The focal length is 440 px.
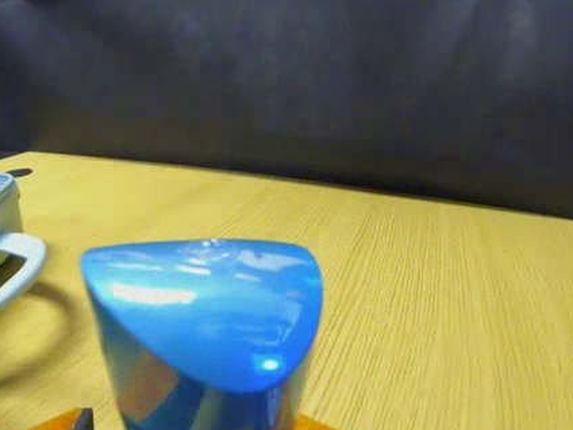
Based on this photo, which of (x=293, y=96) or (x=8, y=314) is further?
(x=293, y=96)

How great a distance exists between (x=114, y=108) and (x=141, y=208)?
252 millimetres

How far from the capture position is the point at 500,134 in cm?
47.0

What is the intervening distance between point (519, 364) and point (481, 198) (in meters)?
0.319

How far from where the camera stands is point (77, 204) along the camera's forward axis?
46.1cm

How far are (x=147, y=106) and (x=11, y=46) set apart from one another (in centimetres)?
31.8

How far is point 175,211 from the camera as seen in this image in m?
0.450

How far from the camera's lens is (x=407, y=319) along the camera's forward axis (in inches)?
11.13

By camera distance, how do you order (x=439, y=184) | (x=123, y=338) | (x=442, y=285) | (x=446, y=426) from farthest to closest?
(x=439, y=184) > (x=442, y=285) > (x=446, y=426) > (x=123, y=338)

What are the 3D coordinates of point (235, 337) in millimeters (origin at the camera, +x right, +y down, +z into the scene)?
(-7, 20, 61)

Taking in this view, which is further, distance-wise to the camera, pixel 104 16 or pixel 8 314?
pixel 104 16

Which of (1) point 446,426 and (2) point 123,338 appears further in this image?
(1) point 446,426

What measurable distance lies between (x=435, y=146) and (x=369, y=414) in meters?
0.392

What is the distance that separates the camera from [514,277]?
0.340 meters

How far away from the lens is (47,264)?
0.322 metres

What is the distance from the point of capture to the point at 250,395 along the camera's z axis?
0.059m

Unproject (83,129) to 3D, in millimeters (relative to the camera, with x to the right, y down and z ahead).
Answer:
(-326, -165, 635)

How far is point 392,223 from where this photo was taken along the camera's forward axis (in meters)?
0.444

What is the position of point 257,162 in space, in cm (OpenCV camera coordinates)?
(-3.8, -8.0, 58.0)

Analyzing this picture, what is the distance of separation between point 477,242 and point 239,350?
0.400 m

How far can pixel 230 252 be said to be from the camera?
75 mm

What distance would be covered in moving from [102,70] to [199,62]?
0.547 ft

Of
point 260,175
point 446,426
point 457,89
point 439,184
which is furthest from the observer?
point 260,175
